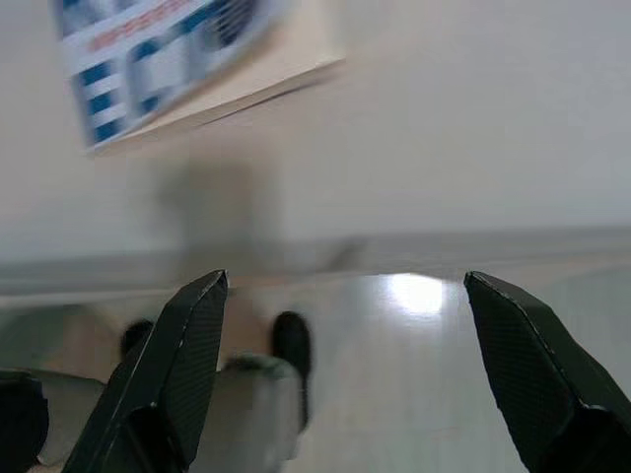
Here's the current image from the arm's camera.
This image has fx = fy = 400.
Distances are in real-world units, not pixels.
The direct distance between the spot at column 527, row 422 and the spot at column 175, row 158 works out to 19.7 cm.
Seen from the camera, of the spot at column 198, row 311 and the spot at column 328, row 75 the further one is the spot at column 328, row 75.
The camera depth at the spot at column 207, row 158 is 21.4 cm.
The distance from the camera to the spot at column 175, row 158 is 21.6 cm.
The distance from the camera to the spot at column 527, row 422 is 7.8 cm.
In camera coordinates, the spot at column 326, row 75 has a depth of 20.6 cm.
